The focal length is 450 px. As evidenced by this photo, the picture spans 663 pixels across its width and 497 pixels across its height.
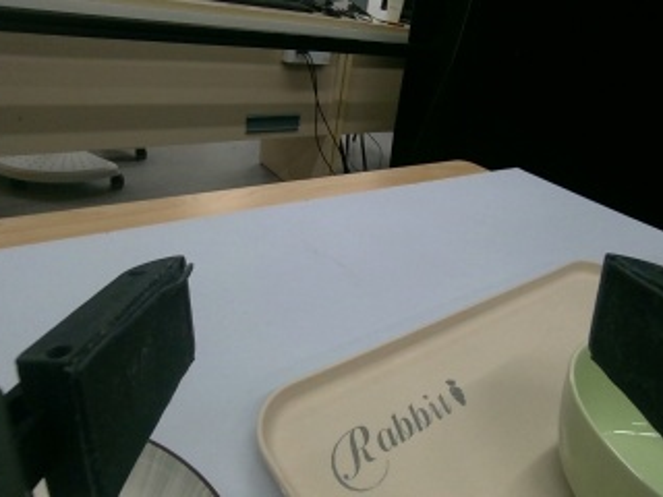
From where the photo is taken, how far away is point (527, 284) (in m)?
0.379

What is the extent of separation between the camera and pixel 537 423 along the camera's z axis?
0.854ft

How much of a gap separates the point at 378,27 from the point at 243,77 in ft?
1.464

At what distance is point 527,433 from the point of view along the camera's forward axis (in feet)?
0.832

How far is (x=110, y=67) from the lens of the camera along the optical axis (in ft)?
4.004

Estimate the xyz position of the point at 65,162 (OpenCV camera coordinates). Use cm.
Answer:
(-98.7, -31.9, 168.4)

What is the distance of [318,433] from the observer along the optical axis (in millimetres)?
236

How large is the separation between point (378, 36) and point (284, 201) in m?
1.024

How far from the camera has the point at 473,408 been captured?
26.4 cm

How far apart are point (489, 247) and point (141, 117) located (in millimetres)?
1198

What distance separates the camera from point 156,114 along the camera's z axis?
135.2 cm

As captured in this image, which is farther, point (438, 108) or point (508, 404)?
point (438, 108)

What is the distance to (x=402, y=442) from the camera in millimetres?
238

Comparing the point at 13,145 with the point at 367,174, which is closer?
the point at 367,174

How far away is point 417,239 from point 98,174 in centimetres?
159.8

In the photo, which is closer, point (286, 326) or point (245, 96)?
point (286, 326)

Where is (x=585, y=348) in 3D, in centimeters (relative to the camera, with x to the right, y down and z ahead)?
(13.1, 5.2, 22.7)

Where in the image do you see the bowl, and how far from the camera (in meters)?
(608, 456), 0.172 meters
